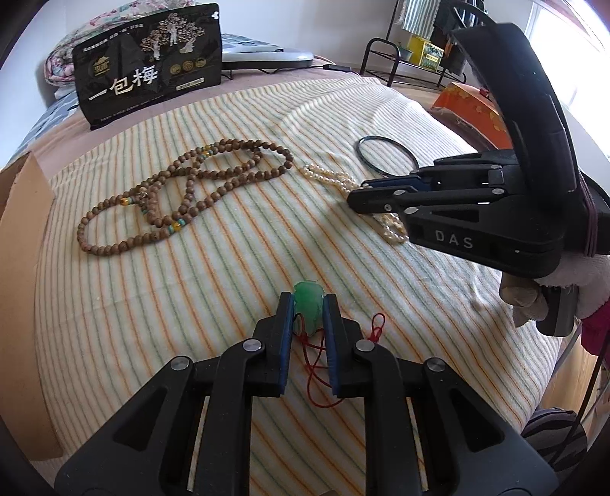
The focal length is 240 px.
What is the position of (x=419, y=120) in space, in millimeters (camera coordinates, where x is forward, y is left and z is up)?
(306, -178, 190)

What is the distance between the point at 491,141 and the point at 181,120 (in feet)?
5.365

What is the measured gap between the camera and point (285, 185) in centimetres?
17.3

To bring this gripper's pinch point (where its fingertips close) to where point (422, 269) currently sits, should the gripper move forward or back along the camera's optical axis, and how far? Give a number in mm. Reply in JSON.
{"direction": "forward", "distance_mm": 19}

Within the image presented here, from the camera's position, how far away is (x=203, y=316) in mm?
111

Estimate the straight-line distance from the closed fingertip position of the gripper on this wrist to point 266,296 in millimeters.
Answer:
23

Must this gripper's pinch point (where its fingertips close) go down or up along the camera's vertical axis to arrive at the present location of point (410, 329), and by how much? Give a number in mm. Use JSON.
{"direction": "down", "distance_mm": 18}

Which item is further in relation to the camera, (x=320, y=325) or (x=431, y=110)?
(x=431, y=110)

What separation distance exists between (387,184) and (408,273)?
0.217ft

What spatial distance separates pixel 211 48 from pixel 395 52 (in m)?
2.010

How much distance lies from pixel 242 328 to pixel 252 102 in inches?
10.25

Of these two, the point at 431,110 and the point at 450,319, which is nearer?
the point at 450,319

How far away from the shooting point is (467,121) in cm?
112.4

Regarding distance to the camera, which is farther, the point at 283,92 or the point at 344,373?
the point at 283,92

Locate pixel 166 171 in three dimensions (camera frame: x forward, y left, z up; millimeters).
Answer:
(158, 111, 55)

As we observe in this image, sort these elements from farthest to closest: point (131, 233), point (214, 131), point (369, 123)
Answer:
point (369, 123) > point (214, 131) > point (131, 233)

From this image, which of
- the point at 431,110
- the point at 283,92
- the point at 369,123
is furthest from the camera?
the point at 431,110

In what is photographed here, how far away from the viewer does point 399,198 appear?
13.0cm

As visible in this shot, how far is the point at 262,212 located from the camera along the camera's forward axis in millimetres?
156

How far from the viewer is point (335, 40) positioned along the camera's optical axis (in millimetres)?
1407

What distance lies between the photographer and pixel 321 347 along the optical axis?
0.112m

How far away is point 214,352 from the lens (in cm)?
10.2

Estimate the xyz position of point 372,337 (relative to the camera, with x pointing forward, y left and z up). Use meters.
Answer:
(0.117, -0.036, -0.053)

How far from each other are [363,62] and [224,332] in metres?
2.113

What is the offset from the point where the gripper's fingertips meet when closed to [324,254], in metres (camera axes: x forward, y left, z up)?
(0.014, -0.012, 0.026)

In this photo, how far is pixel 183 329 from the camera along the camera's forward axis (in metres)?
0.105

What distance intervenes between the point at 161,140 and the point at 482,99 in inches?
70.43
